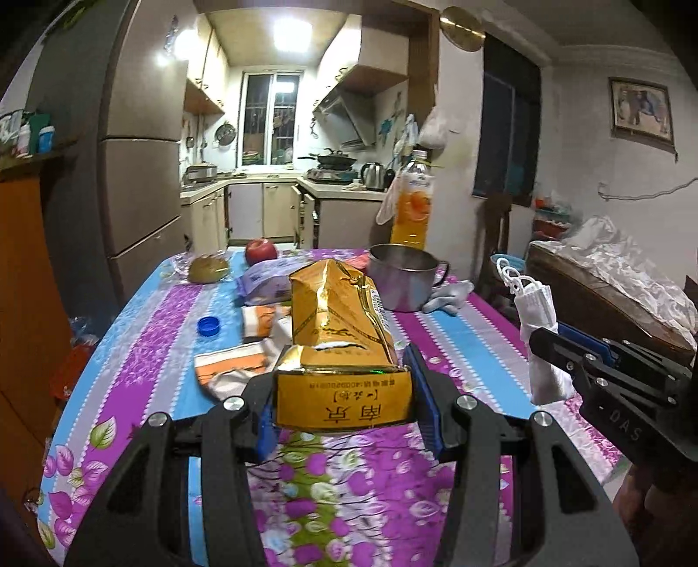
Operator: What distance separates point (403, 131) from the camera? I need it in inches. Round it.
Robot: 55
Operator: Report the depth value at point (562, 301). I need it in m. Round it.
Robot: 0.78
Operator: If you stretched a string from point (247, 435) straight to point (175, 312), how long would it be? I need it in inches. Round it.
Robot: 18
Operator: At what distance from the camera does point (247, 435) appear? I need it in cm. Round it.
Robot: 6
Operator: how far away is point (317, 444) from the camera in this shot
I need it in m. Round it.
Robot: 0.24
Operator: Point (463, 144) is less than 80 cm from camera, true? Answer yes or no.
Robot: No
